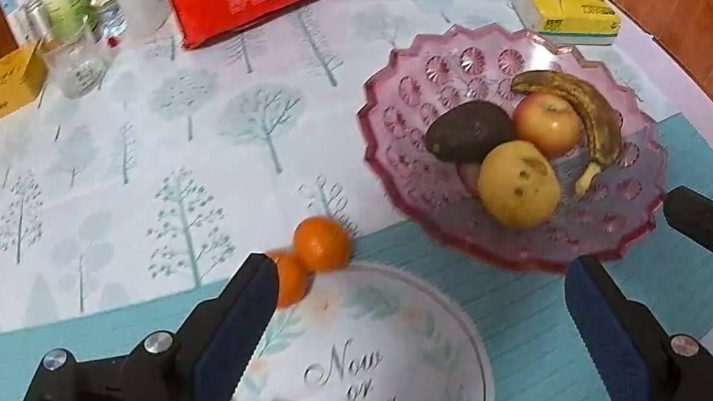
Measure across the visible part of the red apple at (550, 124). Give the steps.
True size ≈ 6.5 cm
Endpoints: (520, 102), (576, 144)
Size in the image = √((576 − 520)² + (144 − 102)²) = 70 px
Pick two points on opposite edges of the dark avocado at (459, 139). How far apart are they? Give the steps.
True size ≈ 7.4 cm
Endpoints: (435, 156), (503, 109)
Size in the image = √((503 − 435)² + (156 − 109)²) = 83 px
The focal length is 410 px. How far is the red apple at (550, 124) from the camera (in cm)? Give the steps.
Distance from the camera = focal length × true size / size in the image = 410 × 6.5 / 70 = 38.1 cm
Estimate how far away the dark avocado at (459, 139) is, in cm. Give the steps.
Distance from the camera = focal length × true size / size in the image = 410 × 7.4 / 83 = 36.6 cm
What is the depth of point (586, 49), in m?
0.53
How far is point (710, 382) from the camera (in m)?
0.06
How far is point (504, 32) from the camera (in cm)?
42.0
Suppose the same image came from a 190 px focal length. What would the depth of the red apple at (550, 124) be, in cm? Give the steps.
Distance from the camera = focal length × true size / size in the image = 190 × 6.5 / 70 = 17.6 cm
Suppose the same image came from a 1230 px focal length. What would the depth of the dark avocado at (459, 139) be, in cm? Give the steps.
Distance from the camera = focal length × true size / size in the image = 1230 × 7.4 / 83 = 109.7 cm
